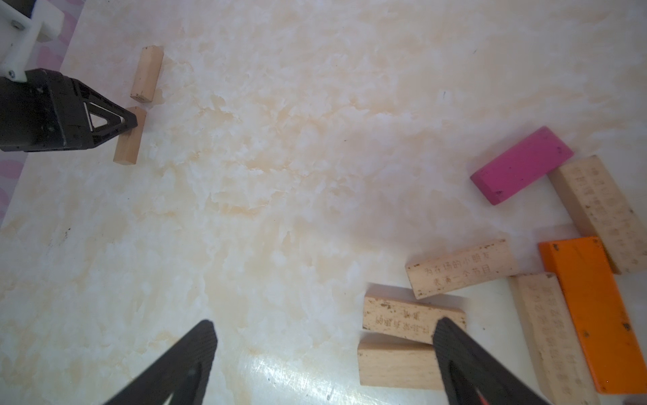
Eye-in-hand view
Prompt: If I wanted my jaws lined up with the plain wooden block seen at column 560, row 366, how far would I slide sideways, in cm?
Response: right: 15.8

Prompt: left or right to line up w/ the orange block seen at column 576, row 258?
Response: right

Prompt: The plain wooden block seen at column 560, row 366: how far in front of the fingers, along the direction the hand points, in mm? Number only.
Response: 28

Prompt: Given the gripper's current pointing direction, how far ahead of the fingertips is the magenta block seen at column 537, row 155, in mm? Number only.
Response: 110

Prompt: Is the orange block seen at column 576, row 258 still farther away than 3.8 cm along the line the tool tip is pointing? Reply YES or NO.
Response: YES

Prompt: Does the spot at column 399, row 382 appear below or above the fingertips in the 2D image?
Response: below

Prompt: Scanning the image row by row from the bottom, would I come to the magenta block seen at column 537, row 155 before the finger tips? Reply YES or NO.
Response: NO

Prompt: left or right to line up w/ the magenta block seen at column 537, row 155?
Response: right

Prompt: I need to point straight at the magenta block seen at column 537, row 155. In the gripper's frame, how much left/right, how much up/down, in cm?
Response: right: 16.6; up: 4.1

